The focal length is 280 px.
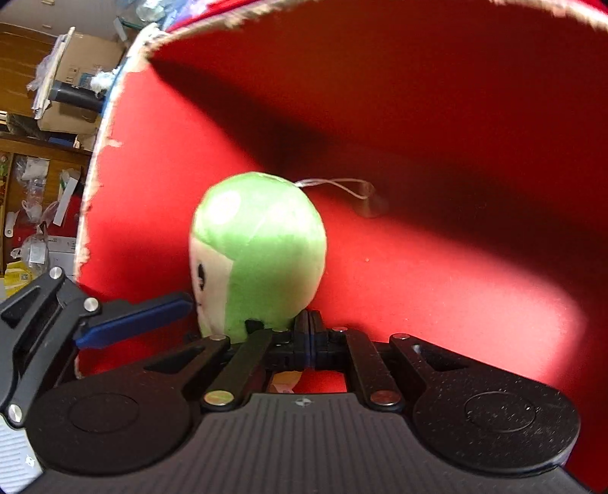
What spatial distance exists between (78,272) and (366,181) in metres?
0.165

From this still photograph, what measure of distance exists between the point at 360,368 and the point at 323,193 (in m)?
0.115

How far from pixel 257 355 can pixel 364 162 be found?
0.386ft

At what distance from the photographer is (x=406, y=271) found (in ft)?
0.453

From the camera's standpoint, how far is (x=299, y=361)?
0.093 metres

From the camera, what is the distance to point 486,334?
11.4cm

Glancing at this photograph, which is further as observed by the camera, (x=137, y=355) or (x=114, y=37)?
(x=114, y=37)

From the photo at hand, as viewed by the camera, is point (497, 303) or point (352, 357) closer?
point (352, 357)

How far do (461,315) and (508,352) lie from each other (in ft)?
0.110

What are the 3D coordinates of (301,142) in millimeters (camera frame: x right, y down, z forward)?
(-2, -67, 175)

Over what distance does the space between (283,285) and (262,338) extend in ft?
0.077

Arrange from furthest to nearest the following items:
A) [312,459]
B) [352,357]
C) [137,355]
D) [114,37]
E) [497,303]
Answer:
[114,37] → [137,355] → [497,303] → [352,357] → [312,459]

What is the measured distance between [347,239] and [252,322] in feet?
0.247

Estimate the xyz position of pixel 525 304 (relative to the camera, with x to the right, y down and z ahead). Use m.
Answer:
(0.107, 0.028, 0.104)

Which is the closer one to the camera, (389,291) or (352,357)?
(352,357)

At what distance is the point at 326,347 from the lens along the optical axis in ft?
0.322

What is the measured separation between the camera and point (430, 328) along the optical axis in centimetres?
13.0

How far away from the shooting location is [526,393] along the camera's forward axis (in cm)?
4.6

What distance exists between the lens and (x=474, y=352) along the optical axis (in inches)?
4.57

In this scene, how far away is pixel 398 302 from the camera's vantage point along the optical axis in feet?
0.460

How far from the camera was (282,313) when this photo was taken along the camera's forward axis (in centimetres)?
10.8

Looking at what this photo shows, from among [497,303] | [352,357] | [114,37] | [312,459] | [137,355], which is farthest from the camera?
[114,37]

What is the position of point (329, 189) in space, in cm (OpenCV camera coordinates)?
(1.5, -3.3, 16.4)
